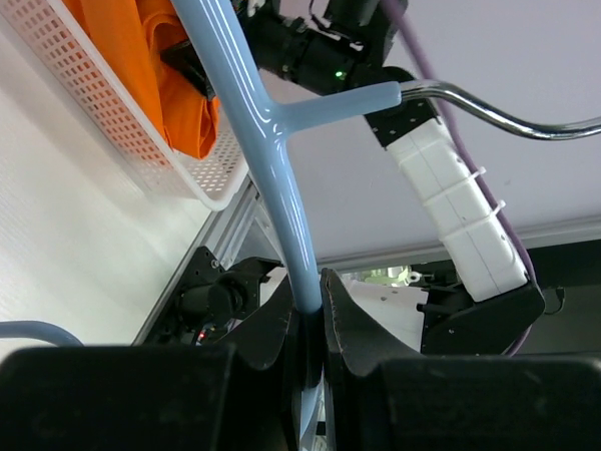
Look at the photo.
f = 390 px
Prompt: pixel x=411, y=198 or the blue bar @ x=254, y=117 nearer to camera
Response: the blue bar @ x=254, y=117

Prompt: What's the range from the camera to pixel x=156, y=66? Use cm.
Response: The depth is 40.8cm.

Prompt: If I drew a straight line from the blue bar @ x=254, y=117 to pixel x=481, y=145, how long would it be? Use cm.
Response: Estimated: 64.6cm.

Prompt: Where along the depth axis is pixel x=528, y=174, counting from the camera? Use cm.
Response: Its depth is about 64.5cm.

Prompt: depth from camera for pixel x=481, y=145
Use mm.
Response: About 631mm from the camera.

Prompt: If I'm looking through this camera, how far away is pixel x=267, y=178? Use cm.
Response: Approximately 7.7cm.

